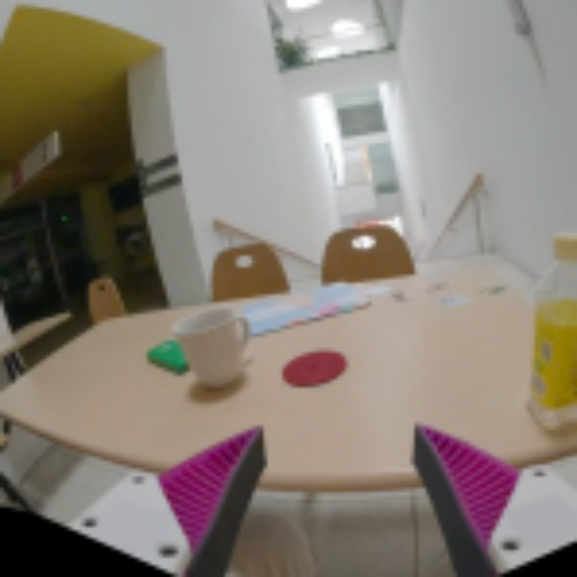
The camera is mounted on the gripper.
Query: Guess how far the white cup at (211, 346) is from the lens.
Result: Approx. 1.4 ft
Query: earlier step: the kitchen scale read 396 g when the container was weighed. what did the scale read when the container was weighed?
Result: 396 g
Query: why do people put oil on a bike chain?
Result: oil cuts down friction and wear and helps keep the chain from rusting.
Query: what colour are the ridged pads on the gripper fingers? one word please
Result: magenta
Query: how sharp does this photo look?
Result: it's a bit soft and low in detail, so small print is hard to read.
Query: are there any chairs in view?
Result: yes, there are
